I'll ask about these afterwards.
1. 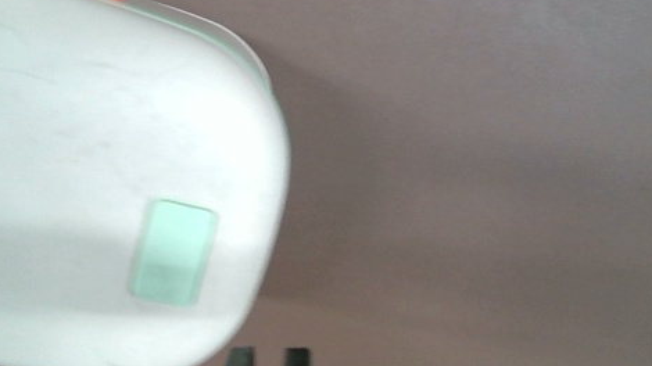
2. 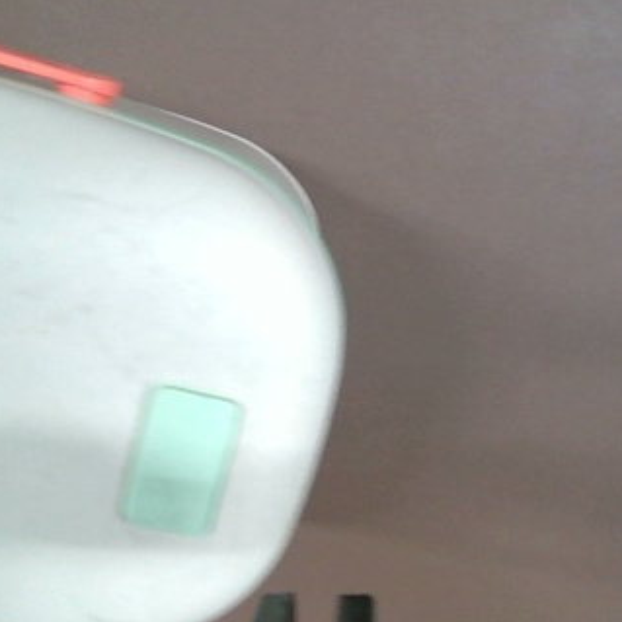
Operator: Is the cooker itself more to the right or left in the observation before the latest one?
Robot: left
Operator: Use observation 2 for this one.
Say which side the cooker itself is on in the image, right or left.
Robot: left
